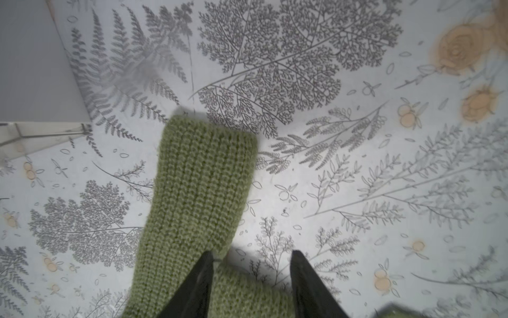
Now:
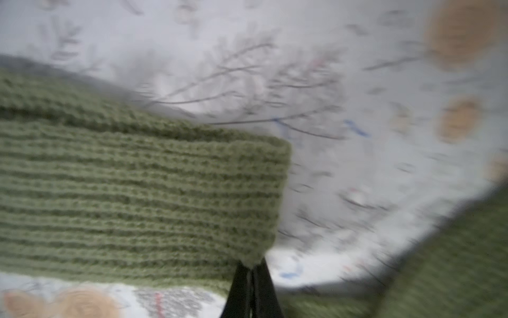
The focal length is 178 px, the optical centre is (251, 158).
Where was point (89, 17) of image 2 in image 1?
[48, 303]
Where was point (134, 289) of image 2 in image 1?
out of view
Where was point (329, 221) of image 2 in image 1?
out of view
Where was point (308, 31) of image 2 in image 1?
[117, 286]
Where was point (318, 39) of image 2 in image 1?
[122, 287]
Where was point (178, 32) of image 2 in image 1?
[76, 299]
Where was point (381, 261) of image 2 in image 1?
out of view
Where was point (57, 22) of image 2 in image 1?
[40, 307]
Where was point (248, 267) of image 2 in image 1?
on the gripper
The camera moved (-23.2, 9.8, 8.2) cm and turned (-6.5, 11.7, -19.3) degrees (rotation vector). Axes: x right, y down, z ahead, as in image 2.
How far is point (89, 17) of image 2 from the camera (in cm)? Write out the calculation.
In image 1: (48, 303)
Lens distortion: small, but non-square pixels can throw off triangulation
Depth by eye ≈ 7.5 cm
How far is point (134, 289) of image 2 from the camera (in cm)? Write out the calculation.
In image 1: out of view, so can't triangulate
Depth by eye ≈ 11.3 cm
